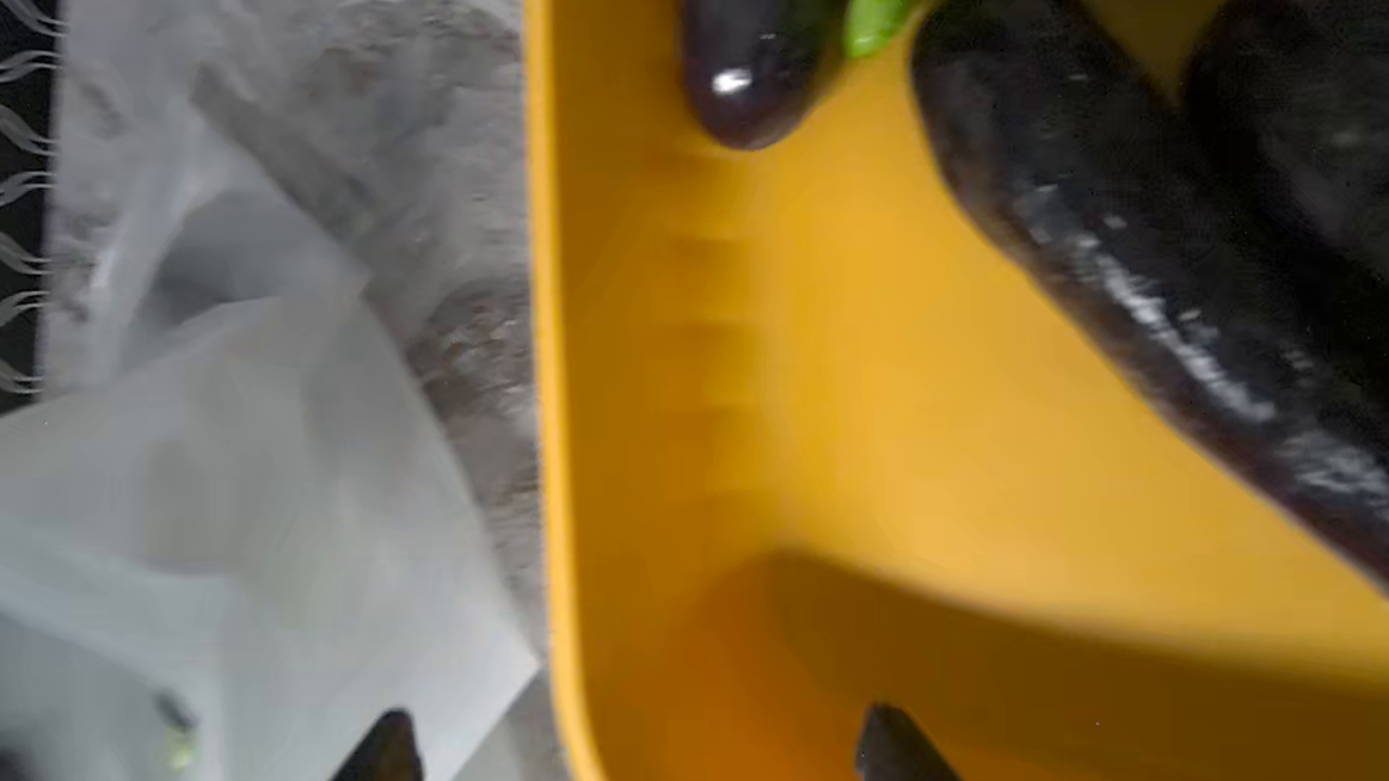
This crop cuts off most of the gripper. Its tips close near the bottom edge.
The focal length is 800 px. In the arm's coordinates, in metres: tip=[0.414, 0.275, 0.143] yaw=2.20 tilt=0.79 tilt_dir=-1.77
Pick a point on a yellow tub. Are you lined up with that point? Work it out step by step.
Yellow tub: at (868, 497)
Spot straight below the gripper: (941, 560)
Error right in the picture ≈ -0.018 m
Error up in the picture ≈ 0.013 m
Picture right, in the arm's axes = (cos(yaw), sin(yaw)) = (cos(2.20), sin(2.20)) = (-0.589, 0.808)
Picture up, in the arm's axes = (-sin(yaw), cos(yaw)) = (-0.808, -0.589)
Move = error right * picture right + error up * picture up = -0.018 * (-0.589, 0.808) + 0.013 * (-0.808, -0.589) = (0.000, -0.022) m
Goal = tip + move = (0.414, 0.275) + (0.000, -0.022) = (0.414, 0.253) m
Distance to move = sqrt(0.000^2 + (-0.022)^2) = 0.022 m
Lined up (within 0.02 m)? 0.022 >= 0.02, so no
